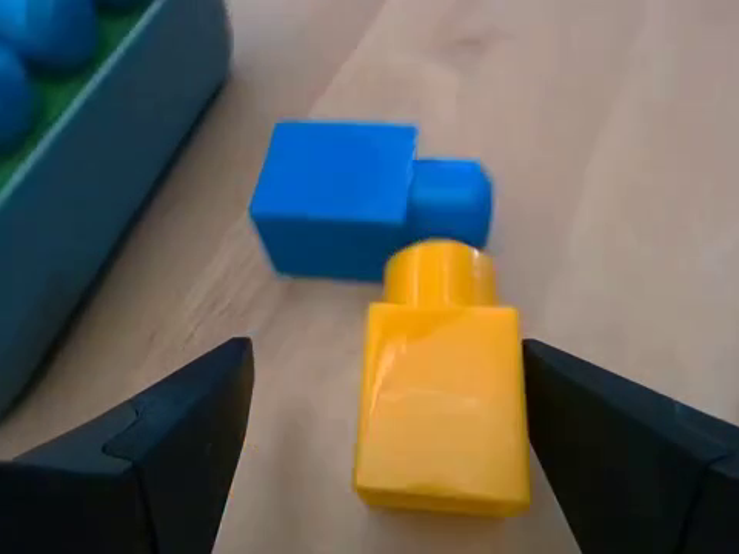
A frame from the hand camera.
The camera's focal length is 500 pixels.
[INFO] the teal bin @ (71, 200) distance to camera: 12.2cm
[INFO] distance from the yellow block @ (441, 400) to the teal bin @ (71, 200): 10.3cm
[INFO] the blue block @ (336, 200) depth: 12.2cm
